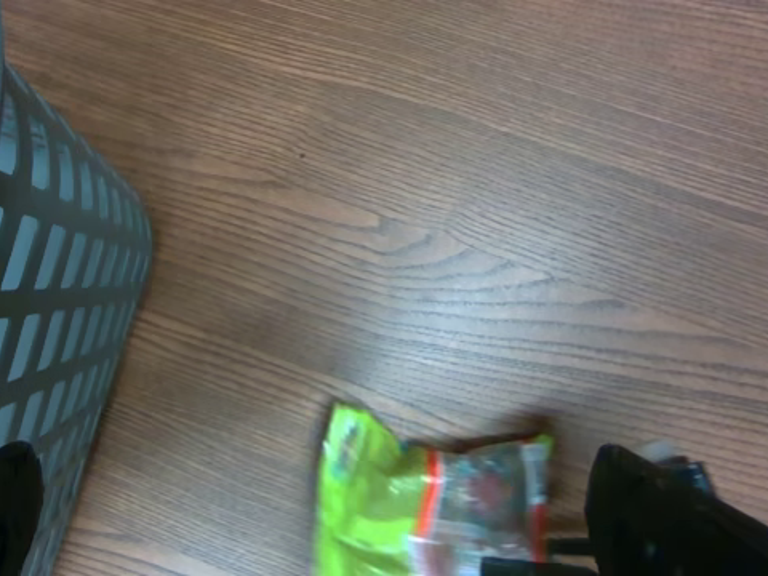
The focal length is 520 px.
To grab the basket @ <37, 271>, do I steer left or right?
Answer:
Left.
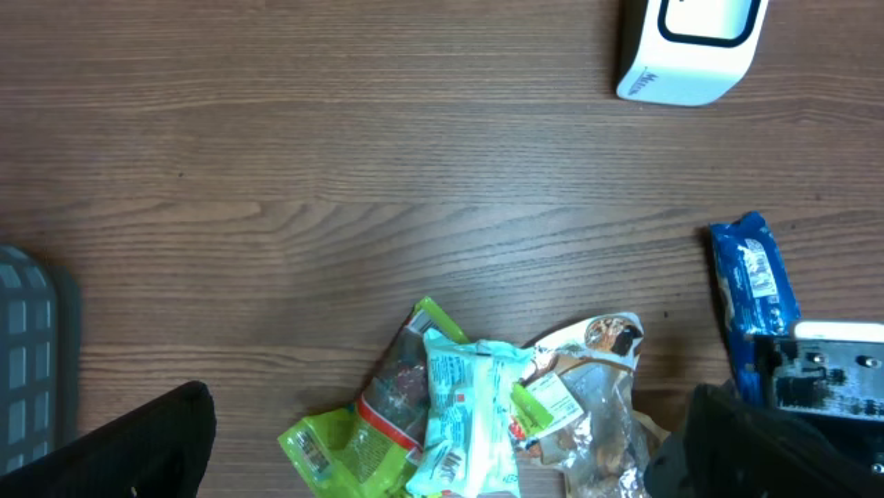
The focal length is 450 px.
To grab the packet @ <351, 447>, do I steer left or right?
Answer:
Left.
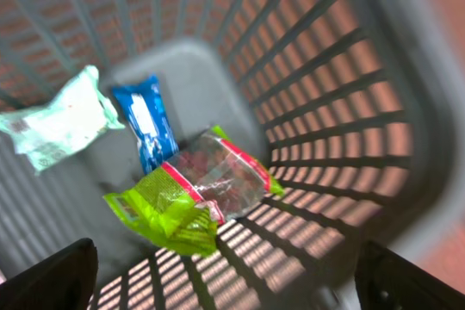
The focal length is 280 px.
To grab the blue packet @ <138, 97>, do I steer left or right?
Answer:
Left.
